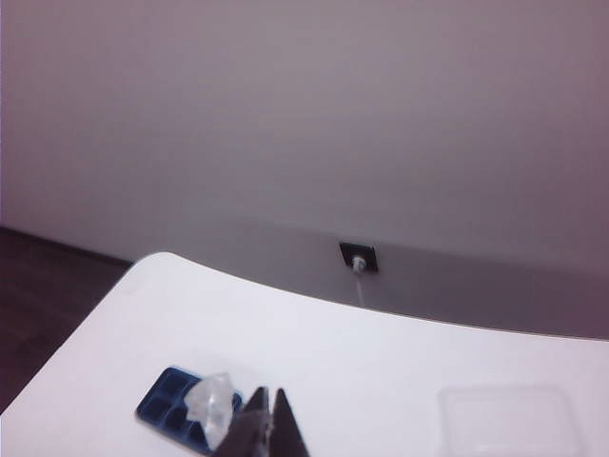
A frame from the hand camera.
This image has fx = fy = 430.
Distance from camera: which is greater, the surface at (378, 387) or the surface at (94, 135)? the surface at (94, 135)
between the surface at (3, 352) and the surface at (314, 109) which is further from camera the surface at (3, 352)
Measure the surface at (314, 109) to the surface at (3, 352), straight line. approx. 55.5 inches
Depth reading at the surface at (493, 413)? approx. 16.4 inches
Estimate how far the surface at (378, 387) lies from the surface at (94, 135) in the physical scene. approx. 41.2 inches
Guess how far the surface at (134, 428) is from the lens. approx. 19.5 inches
